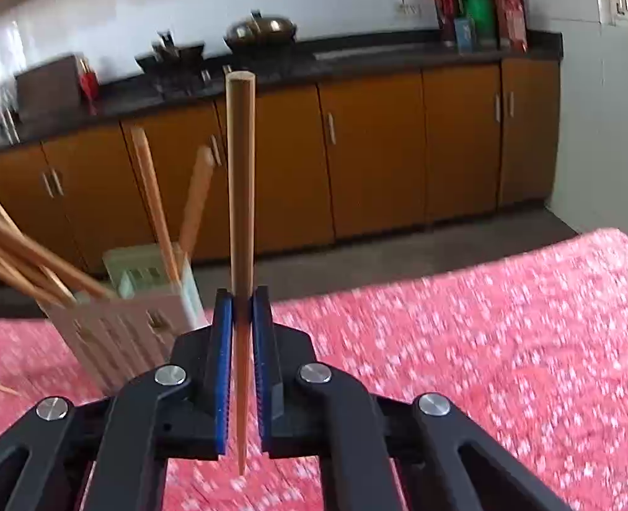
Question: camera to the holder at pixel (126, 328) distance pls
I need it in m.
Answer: approx. 0.29 metres

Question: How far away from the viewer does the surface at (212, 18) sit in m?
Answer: approx. 1.56 metres

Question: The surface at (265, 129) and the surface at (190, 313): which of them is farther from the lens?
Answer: the surface at (265, 129)

